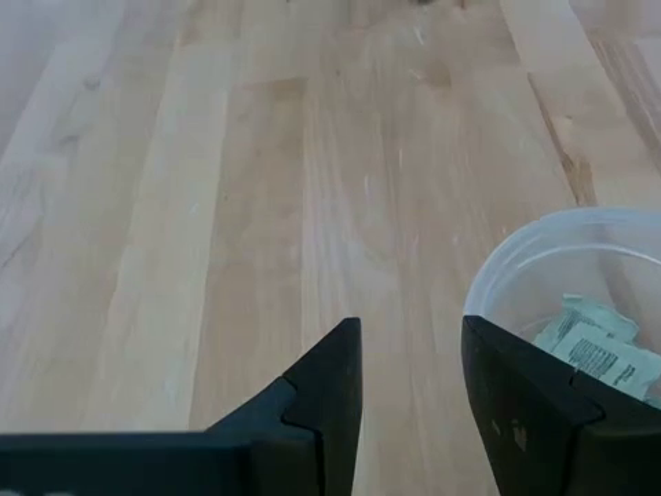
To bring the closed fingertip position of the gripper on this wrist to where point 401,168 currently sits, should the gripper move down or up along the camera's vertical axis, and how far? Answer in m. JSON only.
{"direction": "up", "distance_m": 0.063}

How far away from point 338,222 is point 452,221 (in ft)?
0.19

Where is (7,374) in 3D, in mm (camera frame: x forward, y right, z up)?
(212, -145, -57)

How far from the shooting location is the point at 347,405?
0.08 metres

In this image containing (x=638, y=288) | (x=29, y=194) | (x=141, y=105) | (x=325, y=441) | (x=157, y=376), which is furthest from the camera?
(x=141, y=105)

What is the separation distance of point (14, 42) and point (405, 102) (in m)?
0.30

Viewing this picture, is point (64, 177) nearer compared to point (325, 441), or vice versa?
point (325, 441)

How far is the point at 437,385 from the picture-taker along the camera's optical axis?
17.9cm

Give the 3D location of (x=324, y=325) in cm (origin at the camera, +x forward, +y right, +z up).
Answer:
(20.0, -0.2, -3.5)

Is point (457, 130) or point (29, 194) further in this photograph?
point (29, 194)

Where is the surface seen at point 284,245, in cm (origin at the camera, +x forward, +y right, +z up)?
(22.6, -2.2, 0.1)

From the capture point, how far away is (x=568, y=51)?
27.0 centimetres

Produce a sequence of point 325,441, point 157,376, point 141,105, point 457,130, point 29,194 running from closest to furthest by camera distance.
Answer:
point 325,441 → point 157,376 → point 457,130 → point 29,194 → point 141,105

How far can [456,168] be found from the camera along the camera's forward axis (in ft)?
0.77

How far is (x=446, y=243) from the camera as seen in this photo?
0.698 ft

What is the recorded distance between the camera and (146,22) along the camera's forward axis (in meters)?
0.35

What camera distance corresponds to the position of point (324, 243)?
22.3cm

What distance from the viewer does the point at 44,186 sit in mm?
272

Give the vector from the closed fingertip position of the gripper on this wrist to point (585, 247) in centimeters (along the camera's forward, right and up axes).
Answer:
(4.9, 7.5, 2.1)

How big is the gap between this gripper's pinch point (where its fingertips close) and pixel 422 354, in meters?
0.09

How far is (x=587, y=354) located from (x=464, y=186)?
10.2 centimetres

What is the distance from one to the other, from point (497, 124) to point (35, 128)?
0.29m

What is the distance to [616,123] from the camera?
0.772 feet

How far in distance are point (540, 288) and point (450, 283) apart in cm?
4.0

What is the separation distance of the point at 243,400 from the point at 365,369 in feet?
0.17

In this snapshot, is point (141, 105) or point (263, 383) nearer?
point (263, 383)

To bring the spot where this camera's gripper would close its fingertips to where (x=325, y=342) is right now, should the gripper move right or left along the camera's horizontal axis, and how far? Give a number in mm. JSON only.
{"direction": "left", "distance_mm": 20}
